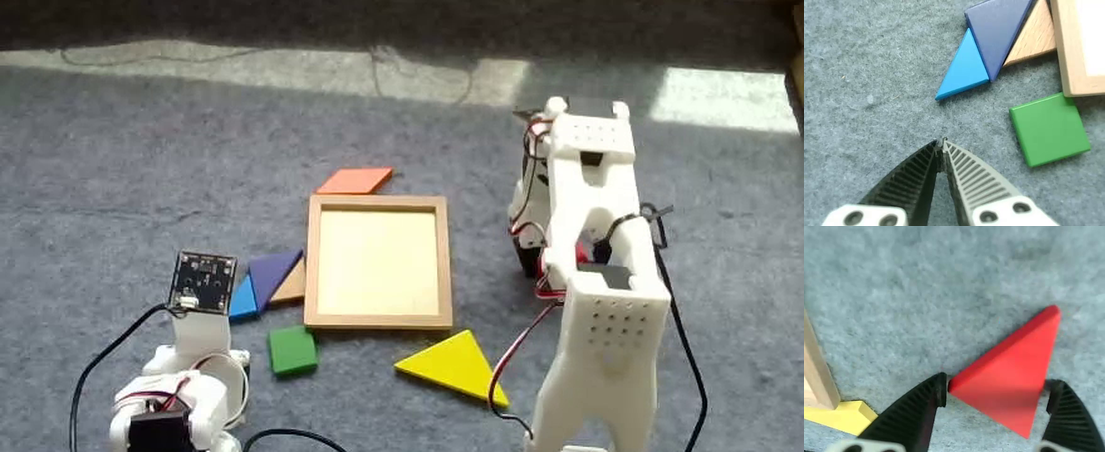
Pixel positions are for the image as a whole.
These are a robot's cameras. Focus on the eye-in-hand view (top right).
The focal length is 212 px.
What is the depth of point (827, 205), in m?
0.139
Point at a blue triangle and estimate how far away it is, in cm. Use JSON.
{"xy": [966, 68], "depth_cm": 12.6}
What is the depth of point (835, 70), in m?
0.144
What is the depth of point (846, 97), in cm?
14.2
